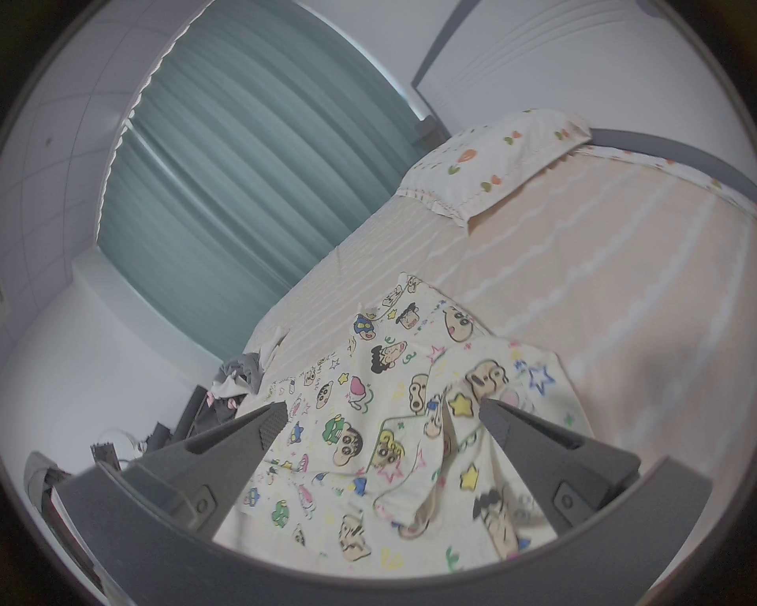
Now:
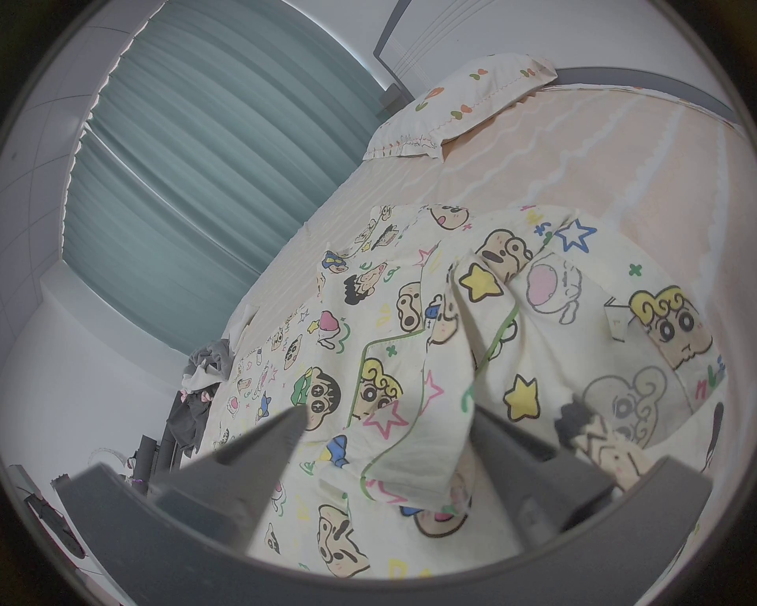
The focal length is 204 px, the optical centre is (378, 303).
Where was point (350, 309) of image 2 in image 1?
[374, 376]
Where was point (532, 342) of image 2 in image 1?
[484, 449]
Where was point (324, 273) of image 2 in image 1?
[355, 337]
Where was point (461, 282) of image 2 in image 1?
[449, 403]
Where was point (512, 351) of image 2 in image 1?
[471, 451]
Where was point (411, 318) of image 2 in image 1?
[417, 403]
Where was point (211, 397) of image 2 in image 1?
[237, 405]
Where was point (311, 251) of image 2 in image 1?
[342, 289]
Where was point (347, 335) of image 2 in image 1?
[371, 399]
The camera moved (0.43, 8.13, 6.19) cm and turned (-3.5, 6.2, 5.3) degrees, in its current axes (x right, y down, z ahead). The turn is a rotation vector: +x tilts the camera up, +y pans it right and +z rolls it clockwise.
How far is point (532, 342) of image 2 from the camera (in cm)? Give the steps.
In image 1: (484, 449)
Lens distortion: too large to triangulate
Depth by eye ≈ 8.3 cm
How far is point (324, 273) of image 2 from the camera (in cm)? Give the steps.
In image 1: (355, 337)
Lens distortion: small
Corrected for the turn = (355, 337) rotated by (3.5, -6.2, -5.3) degrees = (335, 328)
Disparity in y = 328 - 273 = 55 px
Pixels from centre = 328 - 303 = 25 px
Depth = (focal length · move down - pixels from centre · move ahead) / disparity = (204 · 8.13 - 25 · 6.19) / 55 = (1658.52 - 154.75) / 55 = 1503.77 / 55 = 27.3 cm
